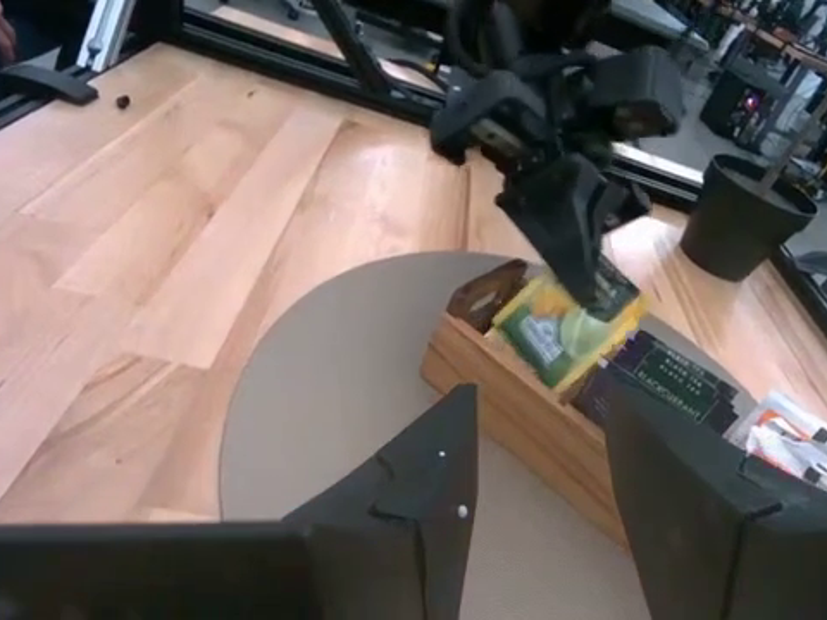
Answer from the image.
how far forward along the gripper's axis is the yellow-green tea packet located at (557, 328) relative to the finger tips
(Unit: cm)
Approx. 20.7 centimetres.
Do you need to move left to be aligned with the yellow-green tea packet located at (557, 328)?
No.
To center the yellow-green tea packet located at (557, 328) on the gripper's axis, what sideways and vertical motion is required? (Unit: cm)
Right: 2.4 centimetres, down: 6.7 centimetres.
